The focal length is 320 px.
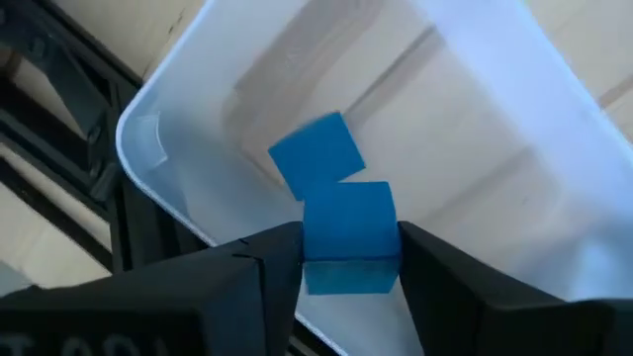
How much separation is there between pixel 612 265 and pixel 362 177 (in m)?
0.157

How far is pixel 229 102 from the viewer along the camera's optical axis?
170 mm

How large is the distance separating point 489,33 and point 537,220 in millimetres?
107

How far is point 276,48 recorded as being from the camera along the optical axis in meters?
0.160

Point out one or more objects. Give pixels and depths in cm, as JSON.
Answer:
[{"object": "blue cube", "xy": [348, 235], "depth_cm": 9.8}]

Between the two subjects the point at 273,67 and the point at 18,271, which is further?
the point at 18,271

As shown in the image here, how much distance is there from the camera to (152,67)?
0.171 m

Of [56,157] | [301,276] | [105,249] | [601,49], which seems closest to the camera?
[301,276]

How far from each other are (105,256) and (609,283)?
323 millimetres

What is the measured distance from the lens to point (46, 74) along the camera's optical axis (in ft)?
0.532

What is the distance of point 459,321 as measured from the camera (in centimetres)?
6.5

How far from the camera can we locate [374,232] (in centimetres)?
9.9

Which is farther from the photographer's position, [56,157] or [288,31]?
[56,157]

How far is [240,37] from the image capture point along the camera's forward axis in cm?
15.8

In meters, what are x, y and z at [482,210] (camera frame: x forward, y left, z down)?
(0.182, -0.093, 0.016)

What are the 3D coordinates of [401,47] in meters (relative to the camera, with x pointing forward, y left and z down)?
(0.154, -0.039, -0.065)

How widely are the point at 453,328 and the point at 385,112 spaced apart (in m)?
0.120

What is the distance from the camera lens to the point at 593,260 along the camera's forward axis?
0.612ft
